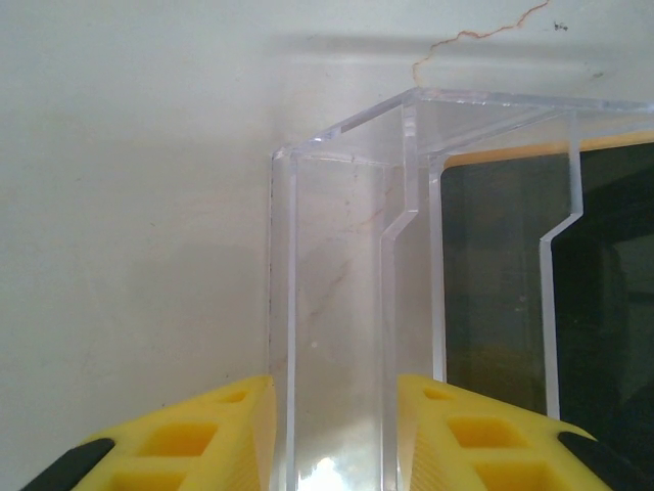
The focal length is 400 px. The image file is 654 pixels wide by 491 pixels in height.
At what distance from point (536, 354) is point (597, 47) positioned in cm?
12.9

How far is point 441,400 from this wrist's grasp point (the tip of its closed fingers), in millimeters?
28

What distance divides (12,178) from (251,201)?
2.19 inches

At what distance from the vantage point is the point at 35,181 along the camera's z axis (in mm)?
94

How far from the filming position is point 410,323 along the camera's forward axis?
0.12m

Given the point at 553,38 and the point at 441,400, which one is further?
the point at 553,38

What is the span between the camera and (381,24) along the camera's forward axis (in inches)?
4.99

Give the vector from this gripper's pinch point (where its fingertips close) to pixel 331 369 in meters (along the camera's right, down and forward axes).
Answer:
(0.000, 0.000, 0.017)

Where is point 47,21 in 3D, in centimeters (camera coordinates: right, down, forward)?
(-6.9, -5.5, 9.8)

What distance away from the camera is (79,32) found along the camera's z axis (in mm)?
100

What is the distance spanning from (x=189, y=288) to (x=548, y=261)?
0.09m

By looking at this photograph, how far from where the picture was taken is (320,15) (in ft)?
0.40

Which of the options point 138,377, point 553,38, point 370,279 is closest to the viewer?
point 138,377

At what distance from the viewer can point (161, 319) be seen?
100 millimetres

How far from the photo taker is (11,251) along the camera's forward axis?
91 millimetres

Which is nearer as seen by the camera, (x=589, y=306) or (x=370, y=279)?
(x=589, y=306)

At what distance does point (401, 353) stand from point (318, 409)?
28 millimetres

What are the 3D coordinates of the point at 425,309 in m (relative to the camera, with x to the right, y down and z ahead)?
(0.029, 0.019, 0.120)

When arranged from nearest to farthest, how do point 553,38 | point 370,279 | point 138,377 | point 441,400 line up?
point 441,400
point 138,377
point 370,279
point 553,38

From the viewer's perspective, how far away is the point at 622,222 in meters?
0.09

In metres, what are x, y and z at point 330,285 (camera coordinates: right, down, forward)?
(0.001, 0.011, 0.113)

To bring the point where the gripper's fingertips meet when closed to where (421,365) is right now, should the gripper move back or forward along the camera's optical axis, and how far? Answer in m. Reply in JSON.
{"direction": "forward", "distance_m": 0.025}

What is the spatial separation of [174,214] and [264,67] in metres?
0.05

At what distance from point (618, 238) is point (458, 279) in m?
0.04

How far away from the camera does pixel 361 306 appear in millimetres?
115

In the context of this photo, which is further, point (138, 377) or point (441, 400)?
point (138, 377)

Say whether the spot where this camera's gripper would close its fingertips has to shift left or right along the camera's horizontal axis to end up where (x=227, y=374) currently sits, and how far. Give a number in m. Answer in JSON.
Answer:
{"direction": "left", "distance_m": 0.027}
